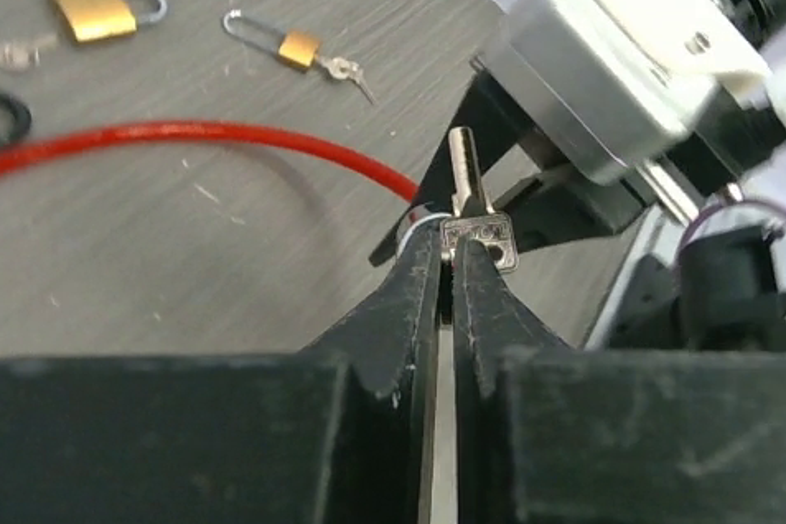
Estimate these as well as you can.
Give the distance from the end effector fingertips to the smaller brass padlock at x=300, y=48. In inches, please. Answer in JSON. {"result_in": 15.1}
